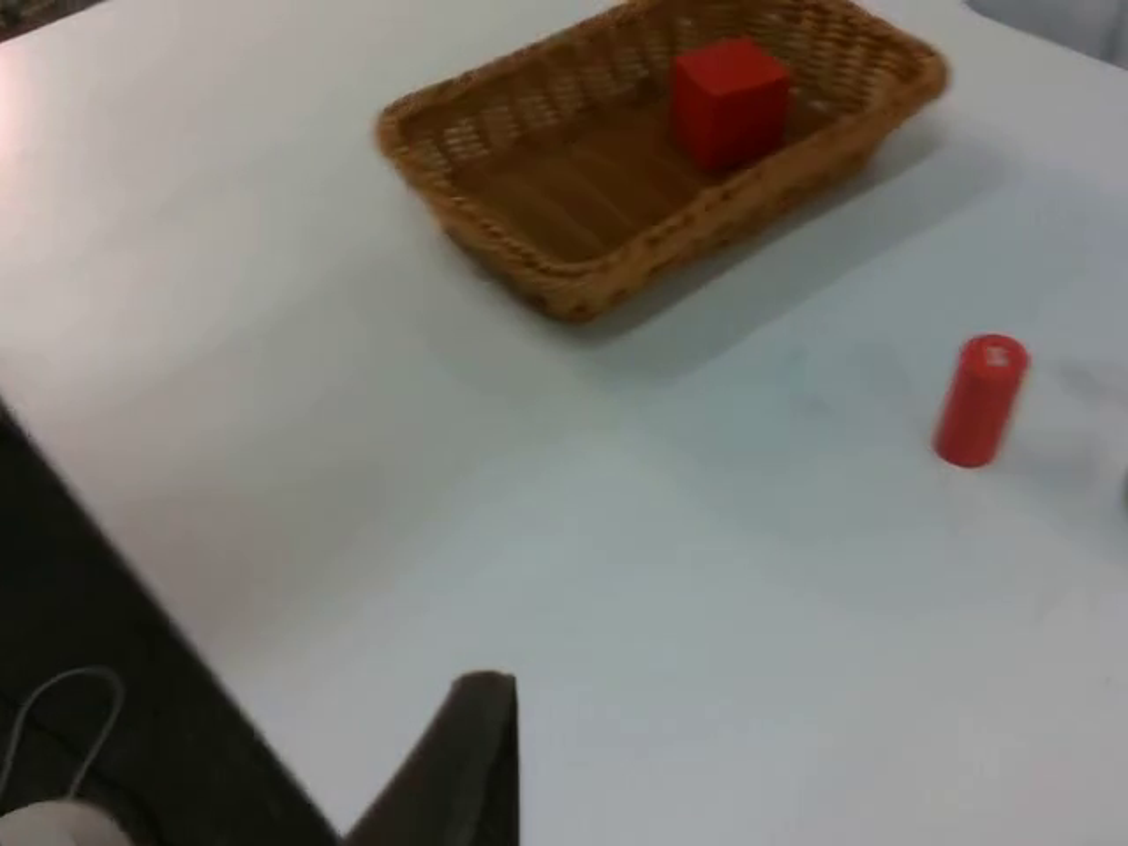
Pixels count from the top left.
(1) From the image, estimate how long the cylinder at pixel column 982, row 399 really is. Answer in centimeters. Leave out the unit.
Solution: 6.6
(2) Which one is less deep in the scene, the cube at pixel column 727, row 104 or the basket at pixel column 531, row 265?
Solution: basket
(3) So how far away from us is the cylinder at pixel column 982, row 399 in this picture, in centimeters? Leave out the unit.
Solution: 46.2
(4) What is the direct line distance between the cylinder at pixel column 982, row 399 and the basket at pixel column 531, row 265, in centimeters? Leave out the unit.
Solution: 21.5
